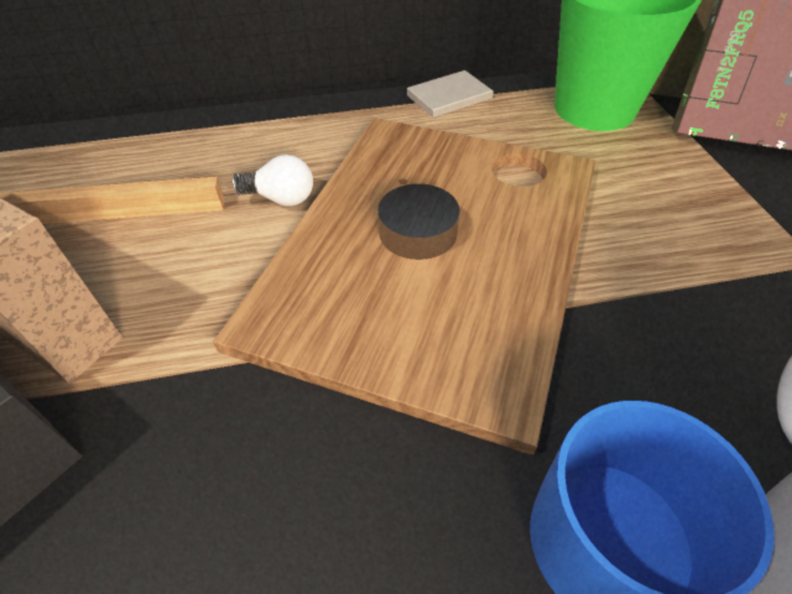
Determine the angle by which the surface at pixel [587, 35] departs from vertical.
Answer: 9 deg
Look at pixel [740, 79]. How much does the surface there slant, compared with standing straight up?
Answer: 24 deg
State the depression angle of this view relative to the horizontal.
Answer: 50 deg
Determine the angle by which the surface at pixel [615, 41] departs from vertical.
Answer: 9 deg
